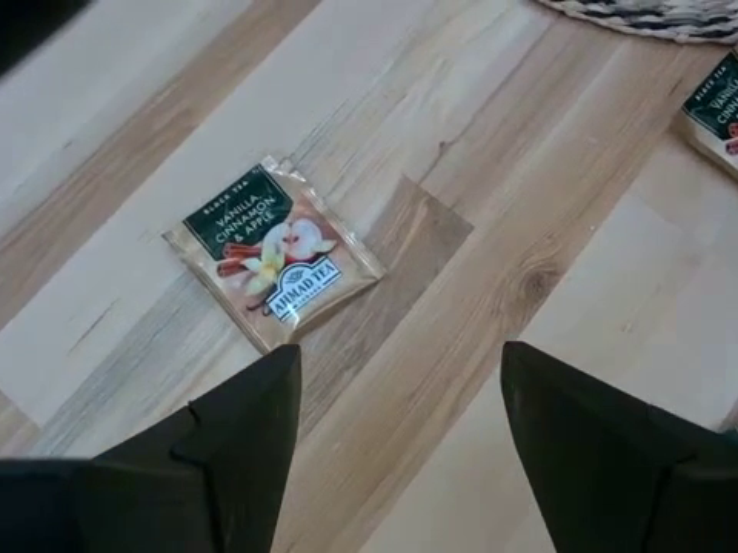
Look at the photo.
The z-distance from the camera to the point at x=723, y=103 is 23.7 cm.
In camera coordinates, the point at x=172, y=331 has a depth of 21.1 cm.
The point at x=448, y=412 and the point at x=2, y=194 are 22.3 cm apart.
From the viewpoint of this photo, the point at x=498, y=387 is 21.0 cm away.
Looking through the camera, the point at x=448, y=412 is about 20.7 cm away.
The range from the camera to the point at x=2, y=194 is 22.3 cm.
